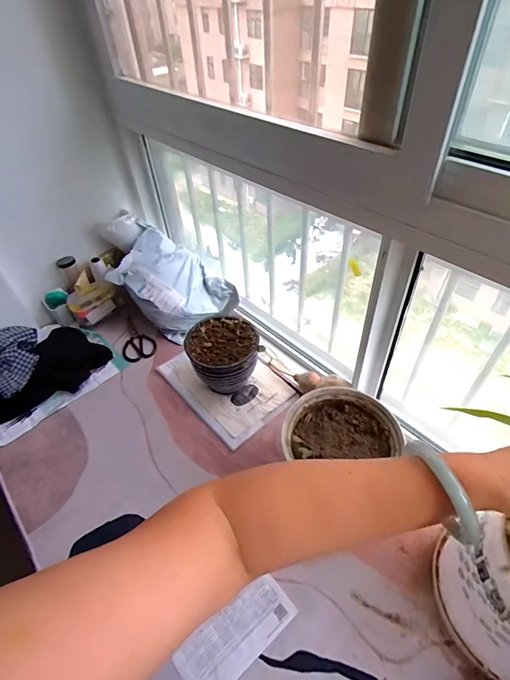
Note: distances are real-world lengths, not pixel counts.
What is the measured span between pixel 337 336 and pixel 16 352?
2.894ft

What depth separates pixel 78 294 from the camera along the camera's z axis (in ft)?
3.637

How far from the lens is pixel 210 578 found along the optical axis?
0.847ft

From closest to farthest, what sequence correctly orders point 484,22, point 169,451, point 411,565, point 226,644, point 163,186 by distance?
point 484,22 → point 226,644 → point 411,565 → point 169,451 → point 163,186

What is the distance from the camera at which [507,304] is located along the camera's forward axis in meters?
0.656

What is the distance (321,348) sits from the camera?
45.17 inches

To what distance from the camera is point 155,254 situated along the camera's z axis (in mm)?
1167

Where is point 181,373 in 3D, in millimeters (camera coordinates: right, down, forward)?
(-203, 93, 1026)

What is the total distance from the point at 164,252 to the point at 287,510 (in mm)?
1046

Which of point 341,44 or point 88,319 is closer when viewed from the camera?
point 341,44

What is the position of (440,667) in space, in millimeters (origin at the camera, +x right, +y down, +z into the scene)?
(300, 528, 598)

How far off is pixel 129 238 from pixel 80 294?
238 millimetres

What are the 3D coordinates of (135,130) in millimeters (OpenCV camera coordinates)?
(-352, -615, 1088)

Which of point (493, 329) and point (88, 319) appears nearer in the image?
point (493, 329)

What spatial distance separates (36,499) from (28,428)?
0.629 feet

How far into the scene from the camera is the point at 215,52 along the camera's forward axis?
877 mm

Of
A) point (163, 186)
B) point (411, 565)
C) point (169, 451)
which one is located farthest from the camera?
point (163, 186)

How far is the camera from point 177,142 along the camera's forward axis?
1.128 metres

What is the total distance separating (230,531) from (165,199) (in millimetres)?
1149

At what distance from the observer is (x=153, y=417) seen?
0.940 m

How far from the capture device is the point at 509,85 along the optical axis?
45.1 centimetres

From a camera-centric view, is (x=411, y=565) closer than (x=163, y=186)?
Yes

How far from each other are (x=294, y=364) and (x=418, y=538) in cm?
52.9
